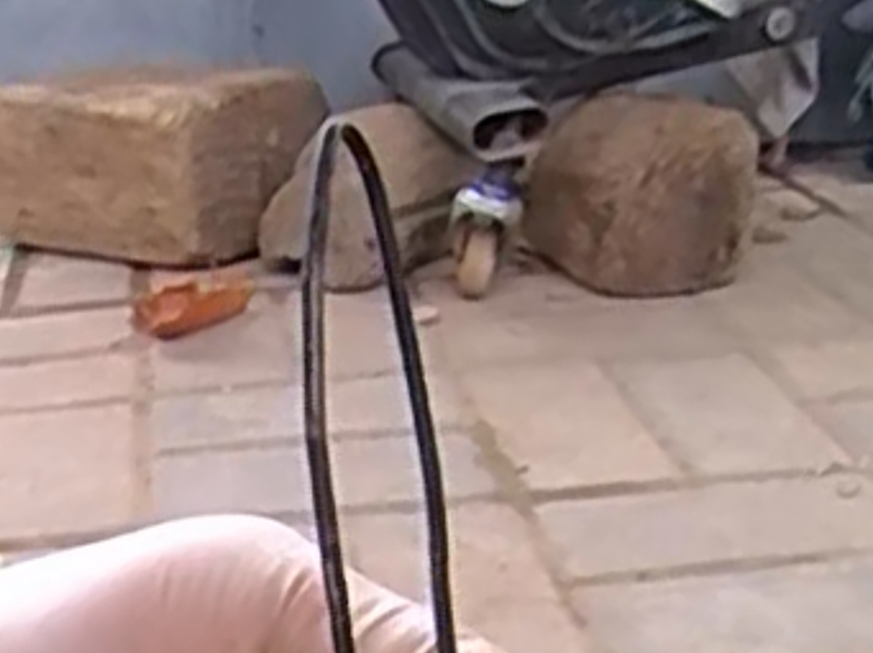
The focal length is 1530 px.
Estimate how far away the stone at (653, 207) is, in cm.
110.8
